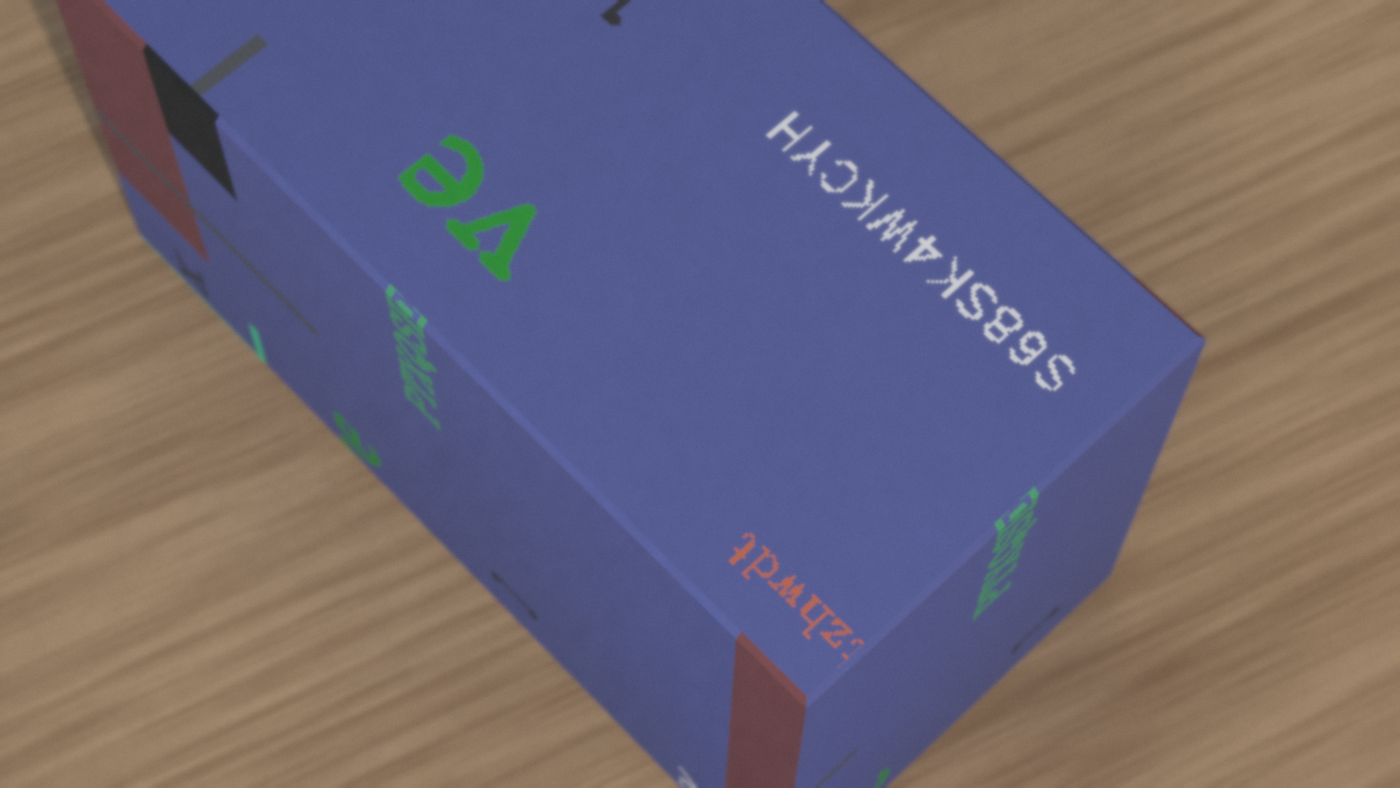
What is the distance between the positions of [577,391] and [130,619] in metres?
0.097

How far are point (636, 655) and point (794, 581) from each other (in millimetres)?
43

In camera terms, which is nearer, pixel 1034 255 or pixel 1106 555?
pixel 1034 255

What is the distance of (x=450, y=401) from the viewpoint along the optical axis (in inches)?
12.77

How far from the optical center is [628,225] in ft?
1.039

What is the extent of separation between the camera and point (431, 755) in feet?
1.210

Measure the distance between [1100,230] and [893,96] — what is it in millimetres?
86

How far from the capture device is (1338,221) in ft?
1.323

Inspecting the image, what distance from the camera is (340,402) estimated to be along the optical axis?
0.370 metres

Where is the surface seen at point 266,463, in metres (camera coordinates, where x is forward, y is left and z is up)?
(0.386, 0.059, -0.009)

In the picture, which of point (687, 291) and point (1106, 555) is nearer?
point (687, 291)

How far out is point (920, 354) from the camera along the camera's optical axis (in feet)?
1.019

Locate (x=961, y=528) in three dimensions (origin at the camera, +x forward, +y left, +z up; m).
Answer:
(0.302, -0.028, -0.014)

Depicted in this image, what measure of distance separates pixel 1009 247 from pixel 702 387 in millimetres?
38

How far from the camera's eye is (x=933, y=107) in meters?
0.324

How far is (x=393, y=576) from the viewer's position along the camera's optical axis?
37.9 centimetres

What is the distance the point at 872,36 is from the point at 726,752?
126 millimetres

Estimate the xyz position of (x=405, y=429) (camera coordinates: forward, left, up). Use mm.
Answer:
(352, 37, -4)

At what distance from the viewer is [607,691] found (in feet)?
1.188

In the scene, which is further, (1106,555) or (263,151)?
(1106,555)
